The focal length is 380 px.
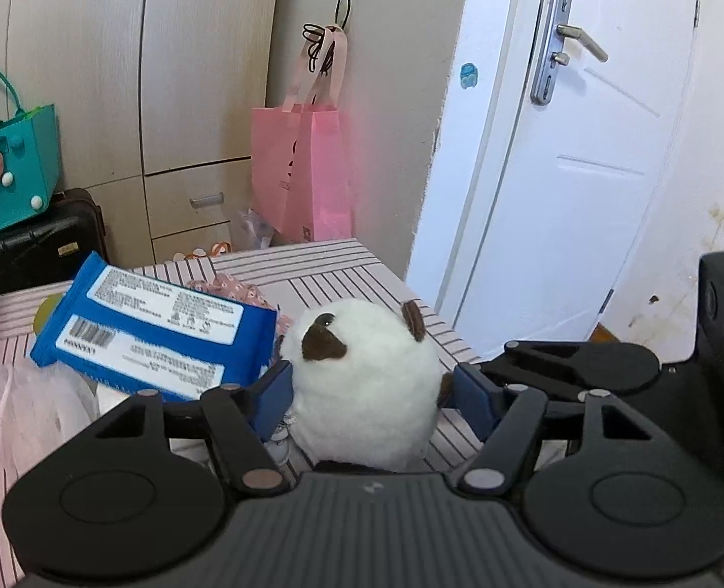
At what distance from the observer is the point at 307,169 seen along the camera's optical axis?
0.624 meters

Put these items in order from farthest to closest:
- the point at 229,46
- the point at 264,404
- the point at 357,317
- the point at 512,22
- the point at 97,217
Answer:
the point at 229,46
the point at 97,217
the point at 512,22
the point at 357,317
the point at 264,404

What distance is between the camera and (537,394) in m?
0.096

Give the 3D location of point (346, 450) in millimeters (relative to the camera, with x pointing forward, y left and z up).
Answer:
(139, 6, -61)

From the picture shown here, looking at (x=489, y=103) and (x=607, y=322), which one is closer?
(x=489, y=103)

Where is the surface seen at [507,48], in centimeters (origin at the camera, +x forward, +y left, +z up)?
(42.7, -20.6, 34.8)

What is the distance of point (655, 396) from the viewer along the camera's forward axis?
0.116 meters

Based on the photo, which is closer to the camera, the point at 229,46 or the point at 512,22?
the point at 512,22

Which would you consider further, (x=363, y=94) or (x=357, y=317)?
(x=363, y=94)

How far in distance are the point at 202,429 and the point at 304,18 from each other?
3.043 feet

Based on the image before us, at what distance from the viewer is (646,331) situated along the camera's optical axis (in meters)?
1.080

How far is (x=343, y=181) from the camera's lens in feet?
2.136

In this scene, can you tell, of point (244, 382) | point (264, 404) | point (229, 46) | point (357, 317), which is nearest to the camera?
point (264, 404)

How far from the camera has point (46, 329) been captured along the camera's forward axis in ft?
0.467

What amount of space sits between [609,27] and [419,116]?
18.39 inches

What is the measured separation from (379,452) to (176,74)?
0.952 metres

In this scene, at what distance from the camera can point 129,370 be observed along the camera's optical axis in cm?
15.4

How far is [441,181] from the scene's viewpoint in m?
0.521

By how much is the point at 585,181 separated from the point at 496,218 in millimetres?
279

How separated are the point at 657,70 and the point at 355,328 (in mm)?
1036

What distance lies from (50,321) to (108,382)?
4.7cm

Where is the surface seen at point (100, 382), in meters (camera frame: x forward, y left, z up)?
(0.150, 0.129, -0.045)

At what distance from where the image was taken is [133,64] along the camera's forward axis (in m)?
0.640
